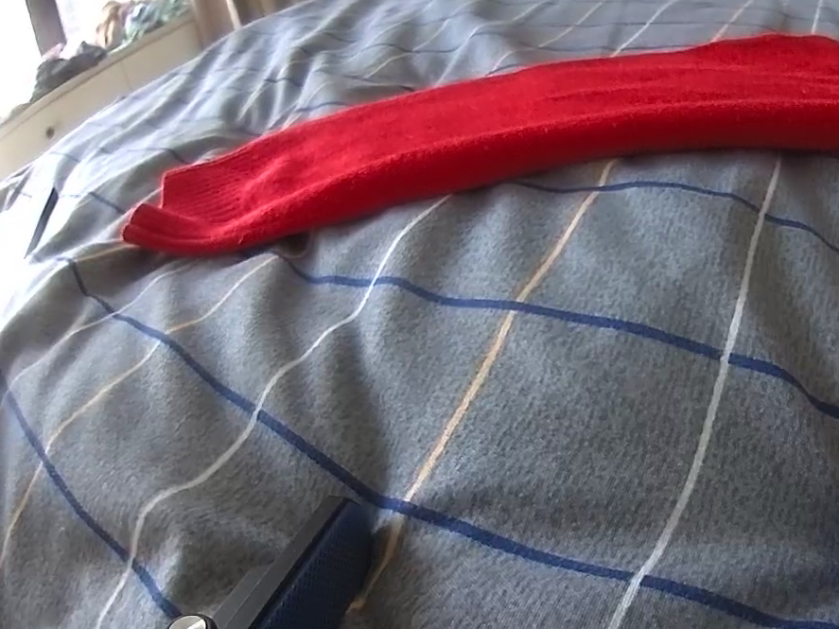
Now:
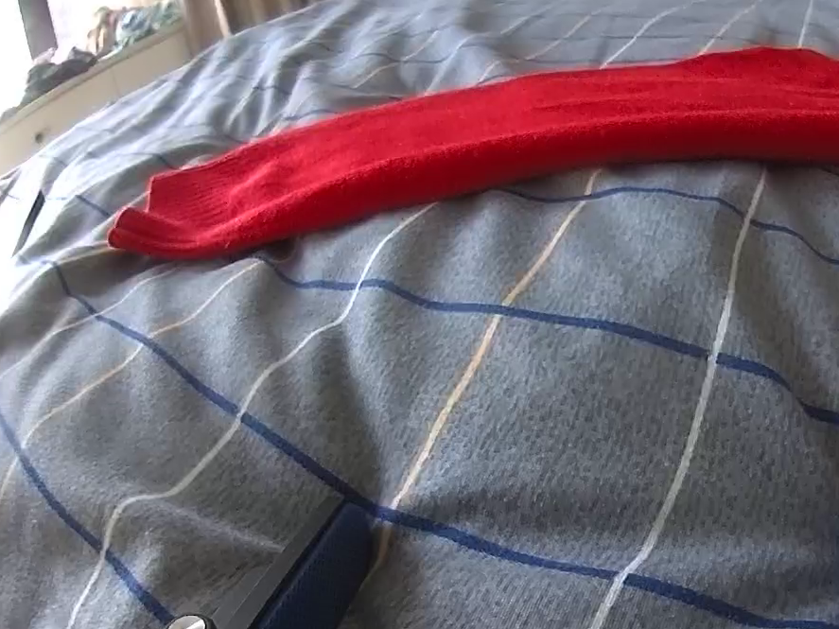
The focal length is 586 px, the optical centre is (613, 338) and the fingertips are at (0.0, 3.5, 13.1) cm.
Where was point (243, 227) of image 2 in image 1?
[256, 222]
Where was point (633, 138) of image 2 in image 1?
[645, 128]
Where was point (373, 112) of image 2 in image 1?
[384, 104]
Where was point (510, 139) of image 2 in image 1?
[522, 131]
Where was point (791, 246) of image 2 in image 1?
[806, 243]
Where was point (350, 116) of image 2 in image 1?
[361, 108]
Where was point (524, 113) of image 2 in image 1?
[536, 103]
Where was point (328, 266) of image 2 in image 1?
[342, 262]
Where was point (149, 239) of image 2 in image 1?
[163, 236]
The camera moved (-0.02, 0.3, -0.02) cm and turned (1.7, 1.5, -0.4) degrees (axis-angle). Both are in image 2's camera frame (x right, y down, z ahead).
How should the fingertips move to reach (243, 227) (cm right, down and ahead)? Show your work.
Match in image 1: (256, 222)
Lens distortion: too large to triangulate
Depth by eye ≈ 17.4 cm
Right of the camera ≈ -13.1 cm
Down from the camera ≈ -3.9 cm
Offset = (right, down, depth) - fingertips = (-13.1, -3.9, 17.4) - (0.0, 3.5, 13.1) = (-13.1, -7.4, 4.3) cm
Between the fingers? no
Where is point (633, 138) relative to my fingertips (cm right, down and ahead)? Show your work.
Match in image 1: (645, 128)
Lens distortion: too large to triangulate
Depth by eye ≈ 17.3 cm
Right of the camera ≈ 0.6 cm
Down from the camera ≈ -6.2 cm
Offset = (right, down, depth) - fingertips = (0.6, -6.2, 17.3) - (0.0, 3.5, 13.1) = (0.6, -9.7, 4.2) cm
Between the fingers? no
